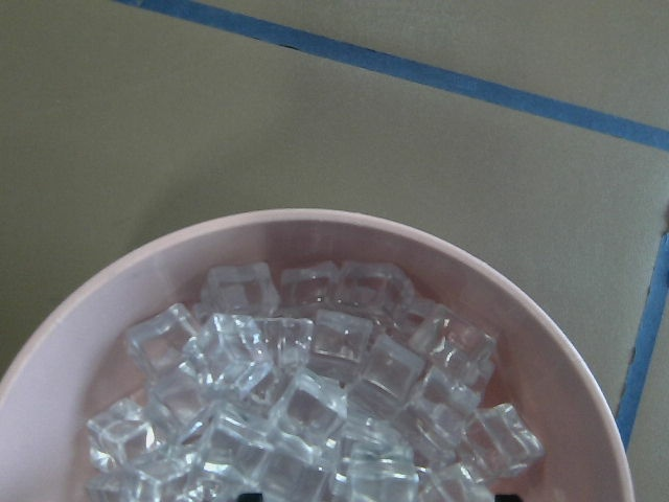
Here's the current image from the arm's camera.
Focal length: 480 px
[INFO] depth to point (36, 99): 23.9 cm
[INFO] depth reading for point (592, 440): 15.4 cm
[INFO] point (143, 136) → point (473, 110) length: 16.5 cm
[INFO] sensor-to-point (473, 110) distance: 24.4 cm
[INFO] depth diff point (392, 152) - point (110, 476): 5.6 cm
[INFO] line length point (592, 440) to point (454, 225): 11.8 cm
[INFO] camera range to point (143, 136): 24.0 cm
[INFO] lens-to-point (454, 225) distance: 24.4 cm
